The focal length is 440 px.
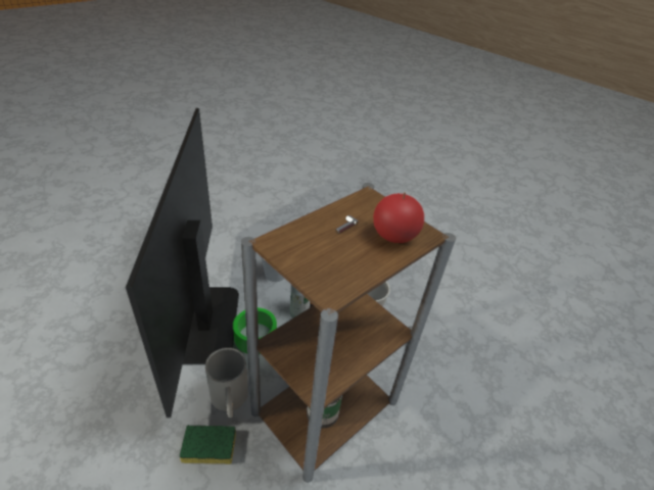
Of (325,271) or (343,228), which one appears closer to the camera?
(325,271)

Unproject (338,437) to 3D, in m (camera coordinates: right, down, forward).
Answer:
(0.022, 0.361, 0.818)

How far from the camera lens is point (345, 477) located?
772 millimetres

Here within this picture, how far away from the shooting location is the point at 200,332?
3.180 ft

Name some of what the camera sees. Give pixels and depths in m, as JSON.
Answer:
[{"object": "mug", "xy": [227, 370], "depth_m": 0.878}, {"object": "sponge", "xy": [207, 444], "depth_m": 0.769}, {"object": "monitor", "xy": [180, 276], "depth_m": 0.796}]

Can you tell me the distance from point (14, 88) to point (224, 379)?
1740mm

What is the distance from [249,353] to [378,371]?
34.6 cm

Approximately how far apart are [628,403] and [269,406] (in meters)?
0.76

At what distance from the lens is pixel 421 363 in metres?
0.97

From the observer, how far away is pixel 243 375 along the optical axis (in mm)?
806

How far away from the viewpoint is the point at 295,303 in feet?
3.26

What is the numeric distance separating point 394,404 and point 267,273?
441 millimetres

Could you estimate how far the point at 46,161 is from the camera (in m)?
1.45

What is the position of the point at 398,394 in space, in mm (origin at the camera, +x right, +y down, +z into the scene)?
(139, 294, 857)

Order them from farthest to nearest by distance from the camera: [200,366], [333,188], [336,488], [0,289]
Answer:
[333,188]
[0,289]
[200,366]
[336,488]

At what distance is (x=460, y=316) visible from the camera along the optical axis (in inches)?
42.54

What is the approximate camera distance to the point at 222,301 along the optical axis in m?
1.04

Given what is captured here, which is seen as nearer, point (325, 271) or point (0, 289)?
point (325, 271)
